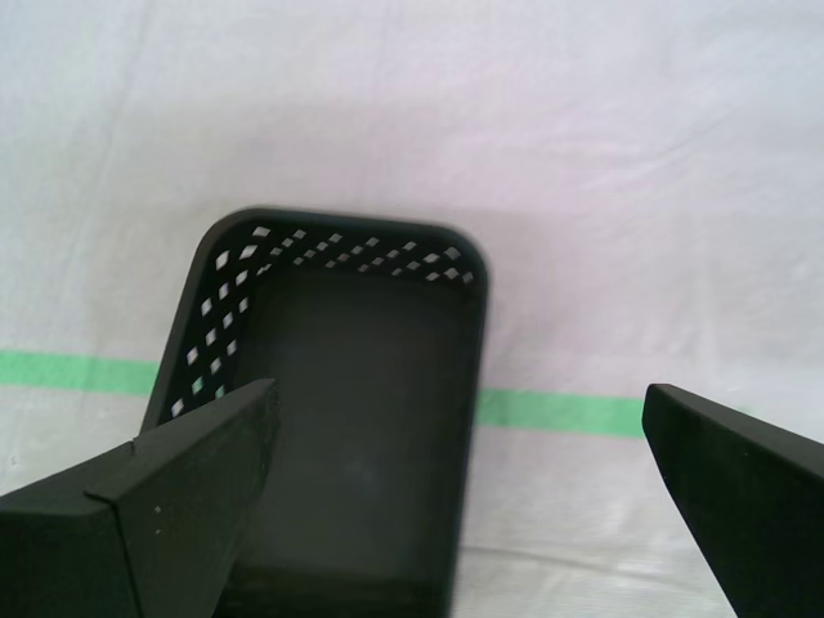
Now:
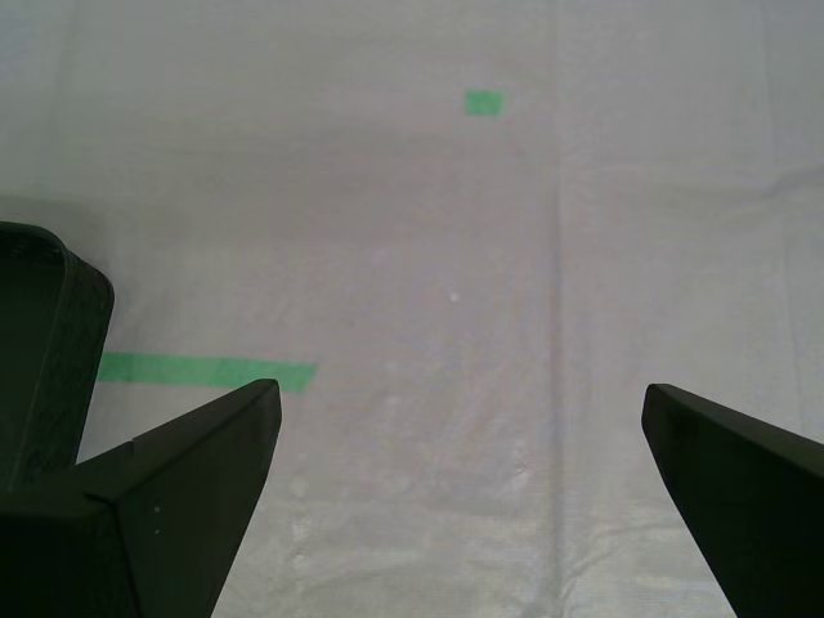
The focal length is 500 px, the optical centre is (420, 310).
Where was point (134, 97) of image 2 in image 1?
[471, 97]
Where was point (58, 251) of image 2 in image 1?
[443, 262]
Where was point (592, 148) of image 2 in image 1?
out of view
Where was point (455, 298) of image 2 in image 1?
out of view
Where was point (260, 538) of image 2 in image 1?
out of view
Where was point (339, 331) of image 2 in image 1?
[767, 367]
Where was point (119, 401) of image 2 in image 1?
[494, 449]
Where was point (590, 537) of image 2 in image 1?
out of view
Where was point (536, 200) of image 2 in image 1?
out of view
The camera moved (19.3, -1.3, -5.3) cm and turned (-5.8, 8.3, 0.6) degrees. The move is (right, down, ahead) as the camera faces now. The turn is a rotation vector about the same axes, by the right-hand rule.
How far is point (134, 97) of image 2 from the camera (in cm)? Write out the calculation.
Match in image 1: (471, 97)
Lens distortion: small
Without the rotation = (471, 97) rotated by (5.8, -8.3, -0.6) degrees = (396, 35)
Disparity in x = 396 - 134 = 262 px
Pixels from centre = 396 - 420 = -24 px
Depth = (focal length * move right - pixels from centre * move ahead) / disparity = (500 * 19.3 - (-24) * (-5.3)) / 262 = (9650 - 127.2) / 262 = 9522.8 / 262 = 36.3 cm
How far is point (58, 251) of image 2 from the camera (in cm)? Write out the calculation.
Match in image 1: (443, 262)
Lens distortion: small
Without the rotation = (443, 262) rotated by (5.8, -8.3, -0.6) degrees = (369, 210)
Disparity in x = 369 - 58 = 311 px
Pixels from centre = 369 - 420 = -51 px
Depth = (focal length * move right - pixels from centre * move ahead) / disparity = (500 * 19.3 - (-51) * (-5.3)) / 311 = (9650 - 270.3) / 311 = 9379.7 / 311 = 30.2 cm
